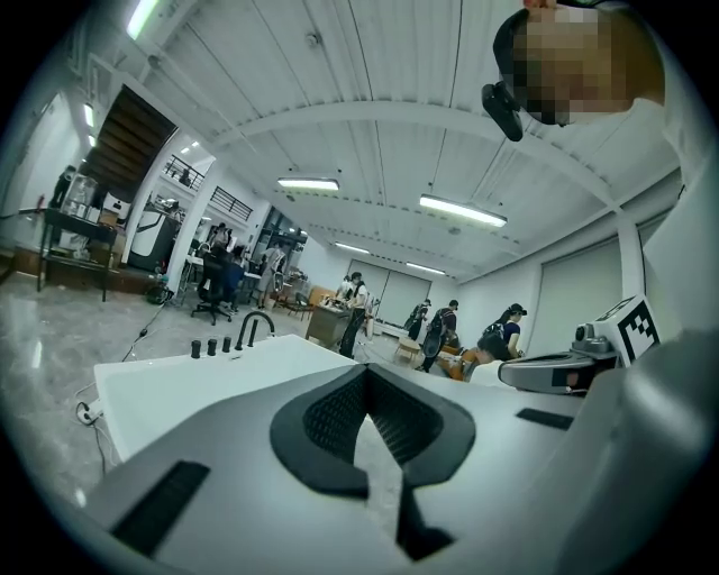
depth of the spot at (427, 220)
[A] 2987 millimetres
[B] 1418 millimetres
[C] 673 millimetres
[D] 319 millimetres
A
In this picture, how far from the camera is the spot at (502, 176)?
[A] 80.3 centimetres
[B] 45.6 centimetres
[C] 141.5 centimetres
C
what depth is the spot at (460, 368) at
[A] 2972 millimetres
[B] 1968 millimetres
A
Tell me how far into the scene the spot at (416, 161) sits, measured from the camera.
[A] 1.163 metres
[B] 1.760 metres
B
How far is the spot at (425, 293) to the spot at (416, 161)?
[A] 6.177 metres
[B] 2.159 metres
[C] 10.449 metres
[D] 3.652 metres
D
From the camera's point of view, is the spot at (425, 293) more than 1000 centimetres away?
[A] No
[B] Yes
A
